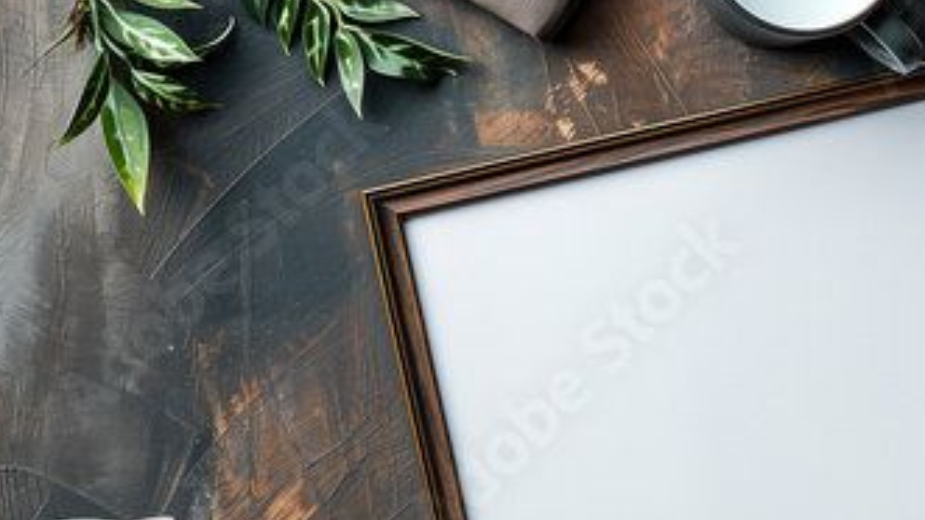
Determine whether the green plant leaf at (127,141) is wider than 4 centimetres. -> no
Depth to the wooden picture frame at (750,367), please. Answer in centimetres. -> 78.7 centimetres
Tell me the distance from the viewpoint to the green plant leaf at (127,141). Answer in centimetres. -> 77.8 centimetres
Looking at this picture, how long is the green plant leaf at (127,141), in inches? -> 2.6 inches
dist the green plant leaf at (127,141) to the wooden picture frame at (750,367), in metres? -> 0.325 metres
